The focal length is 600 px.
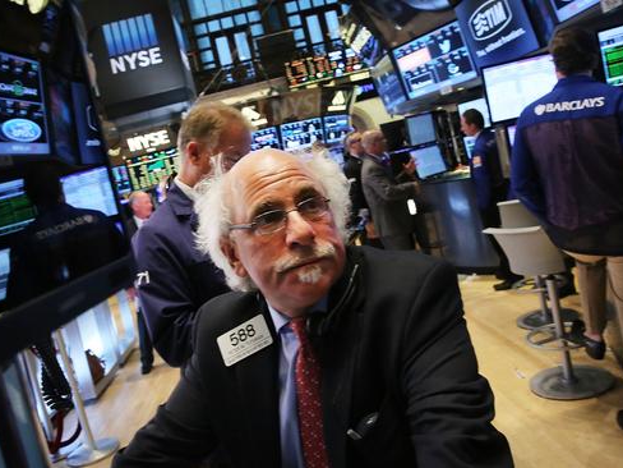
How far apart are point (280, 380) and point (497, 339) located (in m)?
3.82

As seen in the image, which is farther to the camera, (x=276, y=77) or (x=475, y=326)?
(x=276, y=77)

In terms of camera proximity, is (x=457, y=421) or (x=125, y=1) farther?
(x=125, y=1)

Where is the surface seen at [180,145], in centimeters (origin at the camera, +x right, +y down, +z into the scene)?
(-49, -33, 222)

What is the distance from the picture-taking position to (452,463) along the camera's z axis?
1047 millimetres

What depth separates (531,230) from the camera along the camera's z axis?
12.0 ft

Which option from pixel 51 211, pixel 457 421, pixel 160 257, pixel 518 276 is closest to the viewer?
pixel 51 211

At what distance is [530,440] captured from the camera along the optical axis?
10.7 feet

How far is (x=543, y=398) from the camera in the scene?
3675 millimetres

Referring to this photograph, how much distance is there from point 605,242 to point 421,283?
2.06 metres

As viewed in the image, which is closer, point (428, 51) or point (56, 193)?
point (56, 193)

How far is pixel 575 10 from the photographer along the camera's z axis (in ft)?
14.8

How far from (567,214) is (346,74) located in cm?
1710

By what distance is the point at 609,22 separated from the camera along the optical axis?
4.56 m

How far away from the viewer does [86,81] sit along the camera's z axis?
118 centimetres

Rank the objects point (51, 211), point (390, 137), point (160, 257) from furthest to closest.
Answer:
point (390, 137) → point (160, 257) → point (51, 211)

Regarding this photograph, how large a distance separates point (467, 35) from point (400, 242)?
7.62ft

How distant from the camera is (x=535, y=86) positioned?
5.31 meters

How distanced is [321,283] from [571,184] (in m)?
2.22

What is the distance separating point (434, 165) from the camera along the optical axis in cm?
796

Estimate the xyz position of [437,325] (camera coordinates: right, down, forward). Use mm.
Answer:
(255, 185, 1233)

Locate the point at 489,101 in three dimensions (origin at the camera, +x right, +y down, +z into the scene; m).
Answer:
(1.63, -1.21, 5.59)

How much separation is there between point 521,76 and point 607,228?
9.24 ft
